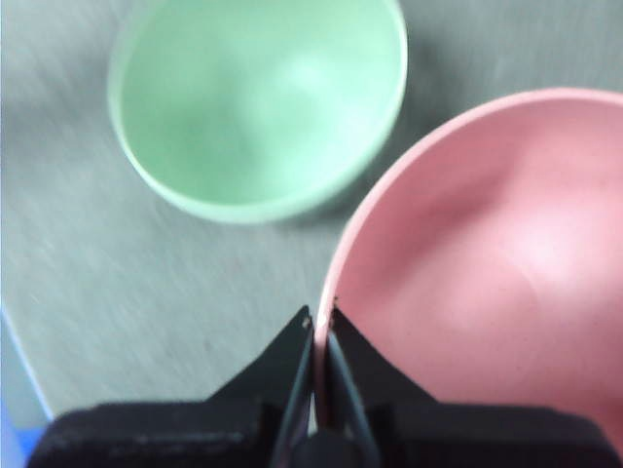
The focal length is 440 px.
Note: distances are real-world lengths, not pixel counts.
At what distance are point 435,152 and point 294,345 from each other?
67 mm

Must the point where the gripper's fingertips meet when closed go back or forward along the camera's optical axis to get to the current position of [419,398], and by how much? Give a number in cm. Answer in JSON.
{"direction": "back", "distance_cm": 5.2}

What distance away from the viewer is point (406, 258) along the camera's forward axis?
0.162 meters

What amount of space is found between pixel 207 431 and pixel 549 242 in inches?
5.90

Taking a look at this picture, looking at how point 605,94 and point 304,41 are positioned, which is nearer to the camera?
point 605,94

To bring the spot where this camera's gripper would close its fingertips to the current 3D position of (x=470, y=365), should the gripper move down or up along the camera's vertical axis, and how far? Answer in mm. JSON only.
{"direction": "down", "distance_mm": 23}

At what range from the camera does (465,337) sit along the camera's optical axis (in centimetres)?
16.6

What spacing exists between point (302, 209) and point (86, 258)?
0.161 metres

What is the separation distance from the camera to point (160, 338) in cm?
26.4

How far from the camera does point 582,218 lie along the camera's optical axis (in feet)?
0.519

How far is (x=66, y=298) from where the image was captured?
280 mm

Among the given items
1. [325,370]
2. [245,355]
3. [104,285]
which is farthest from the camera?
[104,285]

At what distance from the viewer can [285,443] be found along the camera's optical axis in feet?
0.257

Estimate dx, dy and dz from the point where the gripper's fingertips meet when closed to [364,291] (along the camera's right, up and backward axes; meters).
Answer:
(0.016, 0.006, -0.016)

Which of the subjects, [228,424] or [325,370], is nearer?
[228,424]

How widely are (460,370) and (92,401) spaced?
0.711ft

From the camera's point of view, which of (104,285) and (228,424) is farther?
(104,285)

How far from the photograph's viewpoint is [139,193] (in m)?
0.288

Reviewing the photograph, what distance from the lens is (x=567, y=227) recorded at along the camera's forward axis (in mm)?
161

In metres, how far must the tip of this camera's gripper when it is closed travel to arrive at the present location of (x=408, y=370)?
0.048

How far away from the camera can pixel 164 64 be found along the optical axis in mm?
240

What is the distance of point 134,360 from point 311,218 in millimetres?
136

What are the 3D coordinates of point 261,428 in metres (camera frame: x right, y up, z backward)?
(-0.008, -0.025, -0.057)

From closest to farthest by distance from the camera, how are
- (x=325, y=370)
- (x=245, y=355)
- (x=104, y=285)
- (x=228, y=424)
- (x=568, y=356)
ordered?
(x=228, y=424)
(x=325, y=370)
(x=568, y=356)
(x=245, y=355)
(x=104, y=285)

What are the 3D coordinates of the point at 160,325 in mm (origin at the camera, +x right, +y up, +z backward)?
(-96, -56, -266)

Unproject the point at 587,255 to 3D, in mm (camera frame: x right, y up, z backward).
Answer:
(97, -8, -160)

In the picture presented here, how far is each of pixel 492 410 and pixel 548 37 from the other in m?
0.277
